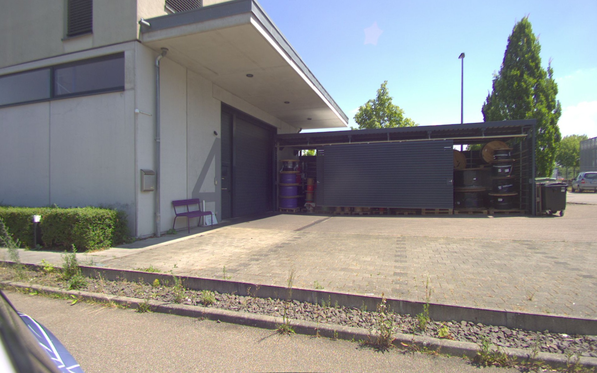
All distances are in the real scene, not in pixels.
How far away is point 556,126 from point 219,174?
1637 centimetres

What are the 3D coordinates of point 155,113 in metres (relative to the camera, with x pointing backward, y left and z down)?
(-7.89, 3.53, -1.78)

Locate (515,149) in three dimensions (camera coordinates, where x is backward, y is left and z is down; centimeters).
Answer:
(-1357, -967, -152)

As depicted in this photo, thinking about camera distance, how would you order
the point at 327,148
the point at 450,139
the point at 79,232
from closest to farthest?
the point at 79,232 < the point at 450,139 < the point at 327,148

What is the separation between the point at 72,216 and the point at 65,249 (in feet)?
2.63

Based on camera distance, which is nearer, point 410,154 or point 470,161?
point 410,154

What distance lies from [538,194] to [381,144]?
19.6ft

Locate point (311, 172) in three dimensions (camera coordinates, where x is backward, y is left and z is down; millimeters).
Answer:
(-18475, -1019, -761)

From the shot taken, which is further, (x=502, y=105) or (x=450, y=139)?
(x=502, y=105)

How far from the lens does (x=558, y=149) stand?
15.0 metres

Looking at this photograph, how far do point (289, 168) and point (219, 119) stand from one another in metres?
5.31

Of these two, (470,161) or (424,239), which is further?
(470,161)

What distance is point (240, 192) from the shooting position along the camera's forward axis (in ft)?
42.5

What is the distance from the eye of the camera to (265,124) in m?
14.5

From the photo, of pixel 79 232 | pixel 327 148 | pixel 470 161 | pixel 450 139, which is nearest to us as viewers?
pixel 79 232

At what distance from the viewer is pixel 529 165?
39.3 feet

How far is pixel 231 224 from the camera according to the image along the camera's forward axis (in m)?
10.3

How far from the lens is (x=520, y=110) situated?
50.3 ft

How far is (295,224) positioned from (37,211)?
6.94 metres

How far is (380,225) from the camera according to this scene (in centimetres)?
992

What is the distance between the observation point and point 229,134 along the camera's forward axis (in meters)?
12.1

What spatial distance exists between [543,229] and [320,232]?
5.83 meters

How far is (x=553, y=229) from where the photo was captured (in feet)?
27.1
